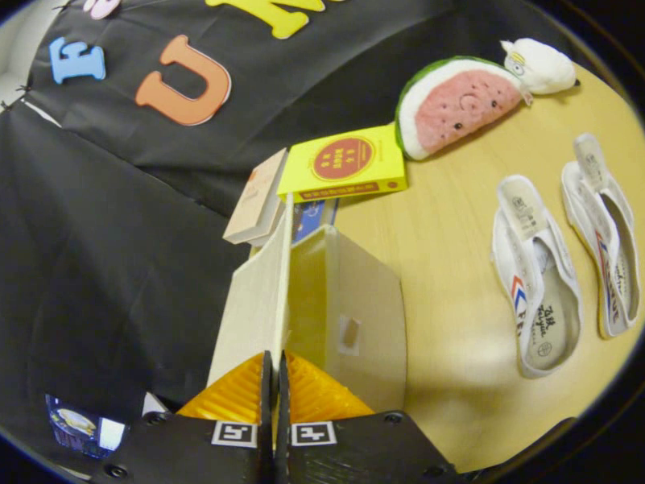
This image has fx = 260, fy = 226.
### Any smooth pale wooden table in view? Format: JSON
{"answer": true}

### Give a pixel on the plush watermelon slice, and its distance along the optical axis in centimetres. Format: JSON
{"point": [457, 103], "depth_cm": 32.6}

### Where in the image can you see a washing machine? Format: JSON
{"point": null}

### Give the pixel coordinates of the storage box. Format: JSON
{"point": [345, 319]}

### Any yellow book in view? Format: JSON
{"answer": true}

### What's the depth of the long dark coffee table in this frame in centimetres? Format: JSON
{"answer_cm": null}

